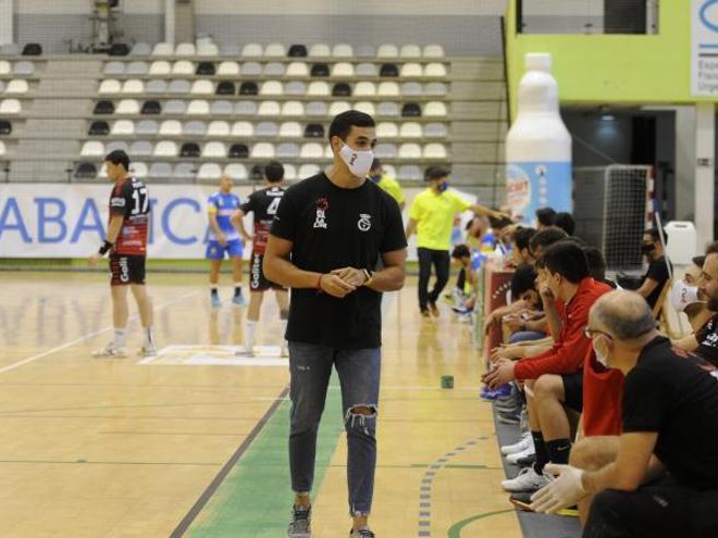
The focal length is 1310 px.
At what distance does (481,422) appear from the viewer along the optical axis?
898cm

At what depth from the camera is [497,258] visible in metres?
11.7

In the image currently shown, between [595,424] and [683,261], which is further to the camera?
[683,261]

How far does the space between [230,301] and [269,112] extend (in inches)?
394

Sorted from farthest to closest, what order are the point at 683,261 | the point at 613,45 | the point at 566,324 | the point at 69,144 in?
the point at 69,144, the point at 613,45, the point at 683,261, the point at 566,324

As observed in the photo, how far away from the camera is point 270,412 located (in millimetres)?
9348

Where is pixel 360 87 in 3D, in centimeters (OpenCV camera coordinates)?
(4, -387, 2783)

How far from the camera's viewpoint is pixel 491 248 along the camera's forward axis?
15.5 metres

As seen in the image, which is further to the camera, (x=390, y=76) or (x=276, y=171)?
(x=390, y=76)

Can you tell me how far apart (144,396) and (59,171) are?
17.4 meters

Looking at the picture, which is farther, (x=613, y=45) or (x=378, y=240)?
(x=613, y=45)

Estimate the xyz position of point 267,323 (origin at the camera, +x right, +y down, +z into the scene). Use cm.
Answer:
(-109, 64, 1551)

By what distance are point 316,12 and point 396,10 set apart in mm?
1849

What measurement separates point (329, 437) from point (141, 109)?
20611 millimetres

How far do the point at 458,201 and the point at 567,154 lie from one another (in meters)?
3.78

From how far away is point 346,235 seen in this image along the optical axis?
5.78 metres

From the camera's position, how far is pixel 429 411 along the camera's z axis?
942cm

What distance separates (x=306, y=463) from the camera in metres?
5.85

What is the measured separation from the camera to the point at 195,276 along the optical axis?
23643mm

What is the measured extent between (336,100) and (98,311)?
12.1 metres

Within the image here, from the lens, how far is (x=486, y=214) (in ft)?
47.5

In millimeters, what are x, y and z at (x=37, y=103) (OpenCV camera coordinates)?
(-6983, -3592, 28447)

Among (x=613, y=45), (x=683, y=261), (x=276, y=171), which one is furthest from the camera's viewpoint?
(x=613, y=45)
